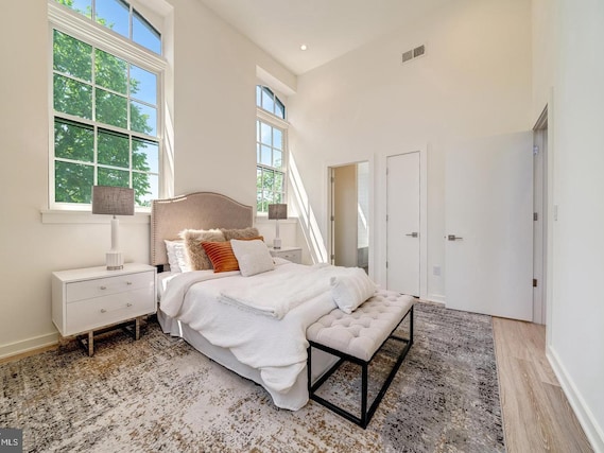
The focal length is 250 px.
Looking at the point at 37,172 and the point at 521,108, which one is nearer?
the point at 37,172

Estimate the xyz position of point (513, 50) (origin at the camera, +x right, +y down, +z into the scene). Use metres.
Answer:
(2.39, -2.00, 3.01)

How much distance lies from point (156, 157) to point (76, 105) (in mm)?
825

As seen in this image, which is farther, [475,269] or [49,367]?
[475,269]

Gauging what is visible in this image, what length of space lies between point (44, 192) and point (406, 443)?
3.12 meters

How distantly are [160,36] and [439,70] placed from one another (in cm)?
359

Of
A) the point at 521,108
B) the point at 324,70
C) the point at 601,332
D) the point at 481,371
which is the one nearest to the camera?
the point at 601,332

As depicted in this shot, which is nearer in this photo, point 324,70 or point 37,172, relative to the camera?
point 37,172

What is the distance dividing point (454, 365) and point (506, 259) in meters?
1.68

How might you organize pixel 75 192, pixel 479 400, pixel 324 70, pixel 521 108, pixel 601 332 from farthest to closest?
pixel 324 70 > pixel 521 108 > pixel 75 192 > pixel 479 400 > pixel 601 332

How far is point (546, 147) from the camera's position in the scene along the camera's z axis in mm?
2838

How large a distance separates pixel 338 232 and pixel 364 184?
1.15m

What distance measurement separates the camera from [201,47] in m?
3.20

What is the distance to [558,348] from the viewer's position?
193 cm

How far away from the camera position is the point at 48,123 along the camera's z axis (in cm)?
207

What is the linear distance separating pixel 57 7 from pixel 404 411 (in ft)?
13.4

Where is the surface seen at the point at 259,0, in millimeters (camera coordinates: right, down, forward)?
(-553, -2868, 3178)

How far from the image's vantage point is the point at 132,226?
2.59 metres

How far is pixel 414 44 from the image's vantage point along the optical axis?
3.66m

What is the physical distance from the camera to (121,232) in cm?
250

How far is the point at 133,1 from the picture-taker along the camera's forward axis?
2.69 meters

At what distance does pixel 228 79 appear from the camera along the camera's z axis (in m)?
3.57

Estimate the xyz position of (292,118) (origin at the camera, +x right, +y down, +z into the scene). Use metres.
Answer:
(-0.21, -2.16, 5.03)
